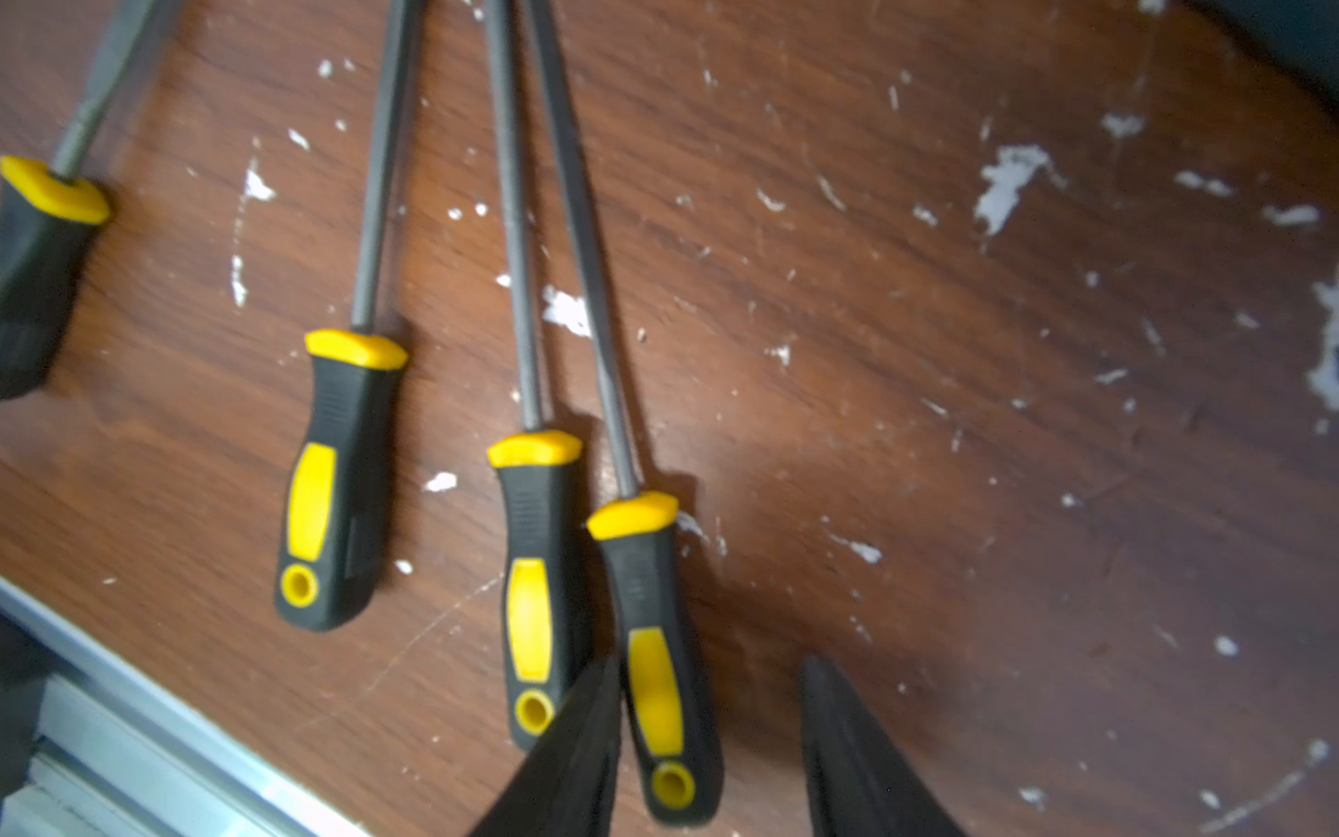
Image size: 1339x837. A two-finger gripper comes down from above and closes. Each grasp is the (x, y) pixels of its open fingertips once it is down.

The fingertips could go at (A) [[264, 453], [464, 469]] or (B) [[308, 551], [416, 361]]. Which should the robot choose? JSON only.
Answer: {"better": "A", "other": "finger_hits_object"}

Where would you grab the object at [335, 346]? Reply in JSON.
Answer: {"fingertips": [[297, 386], [441, 423]]}

